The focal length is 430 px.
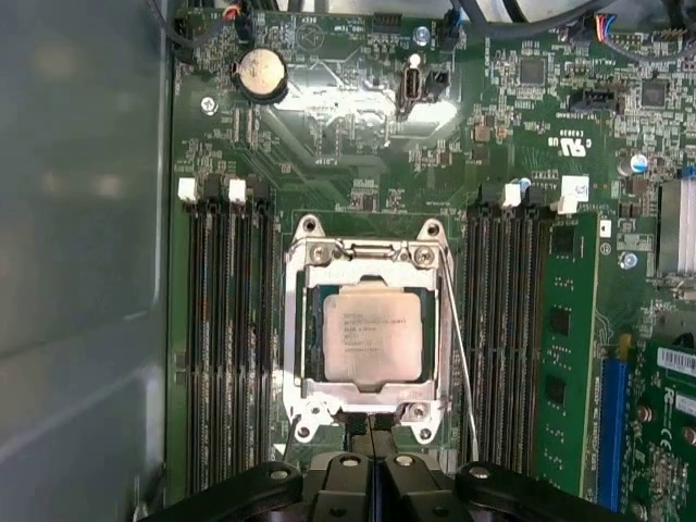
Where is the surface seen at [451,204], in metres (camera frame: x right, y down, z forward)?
(0.048, -0.028, 0.197)

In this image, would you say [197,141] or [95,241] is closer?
[95,241]

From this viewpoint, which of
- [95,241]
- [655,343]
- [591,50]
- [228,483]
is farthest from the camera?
[591,50]

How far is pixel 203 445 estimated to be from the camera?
0.194 m

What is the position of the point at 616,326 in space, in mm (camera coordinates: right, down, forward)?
(127, 29, 201)

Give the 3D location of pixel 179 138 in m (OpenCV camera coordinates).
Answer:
(-0.074, -0.057, 0.192)

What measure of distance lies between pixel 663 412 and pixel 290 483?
0.154 metres

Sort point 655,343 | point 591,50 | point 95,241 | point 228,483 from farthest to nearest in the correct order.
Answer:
point 591,50 → point 655,343 → point 95,241 → point 228,483

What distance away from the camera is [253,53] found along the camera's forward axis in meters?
0.187

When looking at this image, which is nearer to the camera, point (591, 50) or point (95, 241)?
point (95, 241)

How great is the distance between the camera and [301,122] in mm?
194

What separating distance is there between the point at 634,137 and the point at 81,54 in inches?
8.86

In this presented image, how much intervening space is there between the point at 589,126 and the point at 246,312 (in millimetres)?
180

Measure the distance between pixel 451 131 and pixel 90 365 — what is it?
17.1cm

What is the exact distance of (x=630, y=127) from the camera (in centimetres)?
19.9

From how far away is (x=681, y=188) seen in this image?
18.8 cm

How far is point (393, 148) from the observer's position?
0.641 ft

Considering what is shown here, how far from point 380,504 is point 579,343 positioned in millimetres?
107

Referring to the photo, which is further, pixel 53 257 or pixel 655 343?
pixel 655 343

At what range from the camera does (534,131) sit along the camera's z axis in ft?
0.648

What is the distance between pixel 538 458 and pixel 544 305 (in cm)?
6.9

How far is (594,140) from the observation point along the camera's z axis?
0.652 ft

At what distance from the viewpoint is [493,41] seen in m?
0.196
